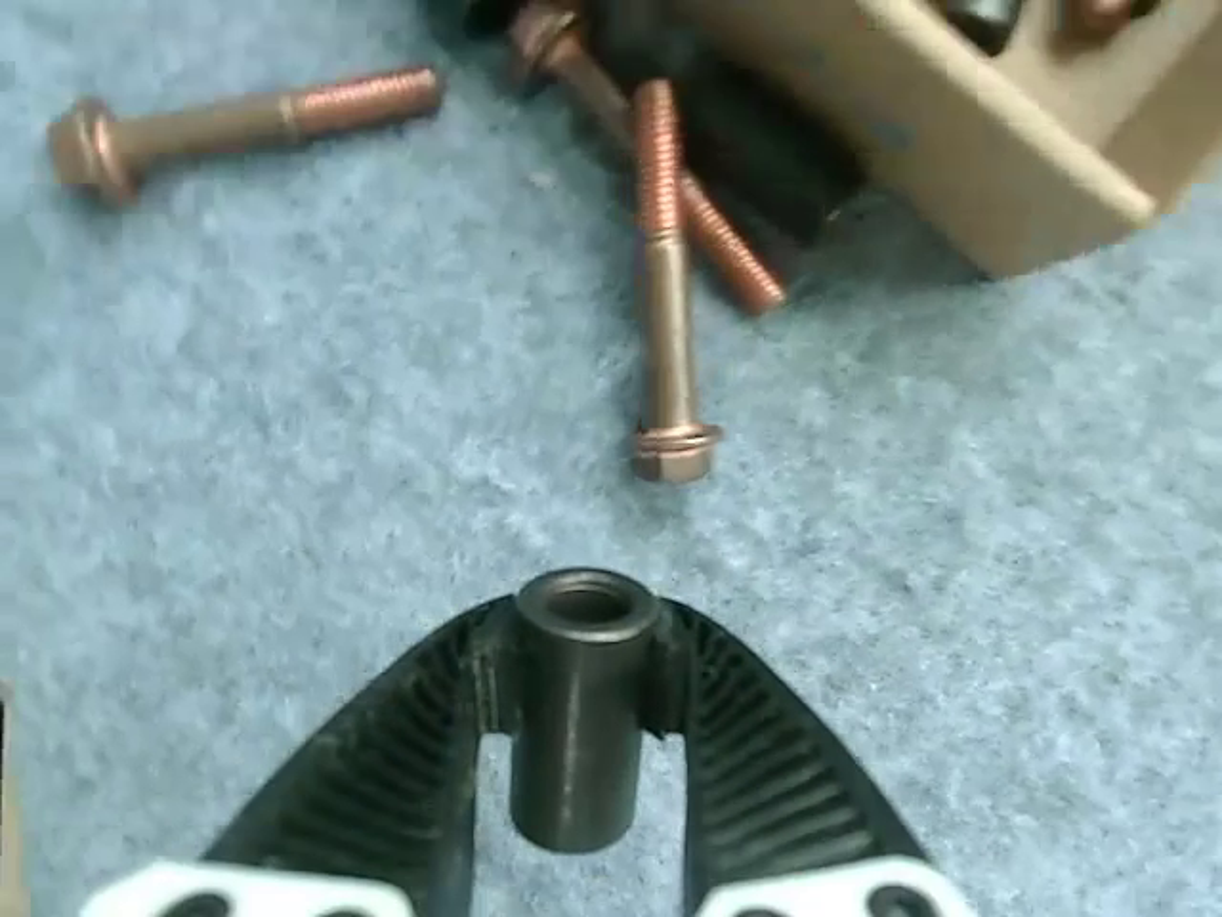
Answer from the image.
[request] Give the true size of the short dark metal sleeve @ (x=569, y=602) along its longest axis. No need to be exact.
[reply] My estimate is 4 cm.
